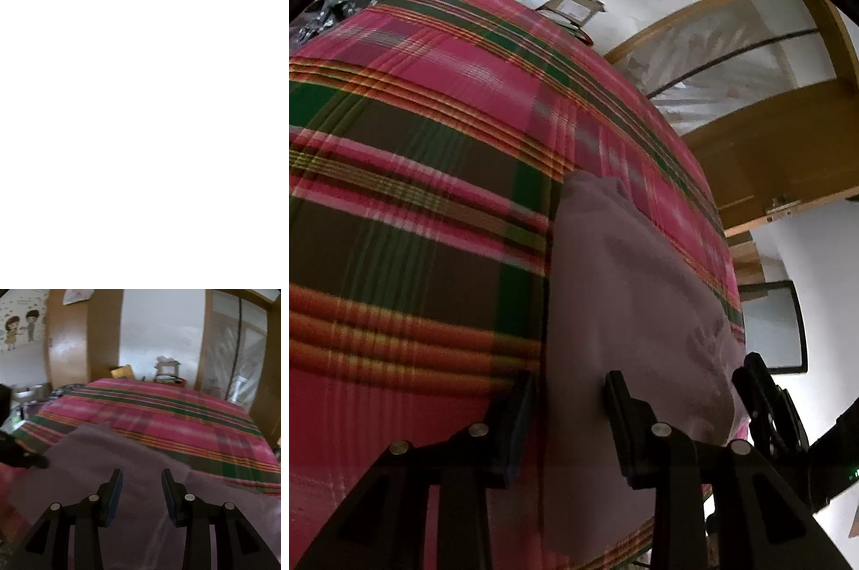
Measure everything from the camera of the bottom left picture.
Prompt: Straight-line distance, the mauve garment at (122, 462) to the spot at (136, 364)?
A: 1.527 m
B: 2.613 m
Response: A

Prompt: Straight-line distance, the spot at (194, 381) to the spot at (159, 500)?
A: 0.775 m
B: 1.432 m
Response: B

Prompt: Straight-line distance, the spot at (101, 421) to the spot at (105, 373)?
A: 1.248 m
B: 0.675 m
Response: A

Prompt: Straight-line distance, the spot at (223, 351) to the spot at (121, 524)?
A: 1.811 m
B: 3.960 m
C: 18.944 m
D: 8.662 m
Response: A

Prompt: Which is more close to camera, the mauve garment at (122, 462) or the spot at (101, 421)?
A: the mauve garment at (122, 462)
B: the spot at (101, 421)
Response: A

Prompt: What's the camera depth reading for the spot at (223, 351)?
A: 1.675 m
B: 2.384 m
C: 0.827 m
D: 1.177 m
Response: D

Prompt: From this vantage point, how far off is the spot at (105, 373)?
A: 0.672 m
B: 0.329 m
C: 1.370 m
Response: C

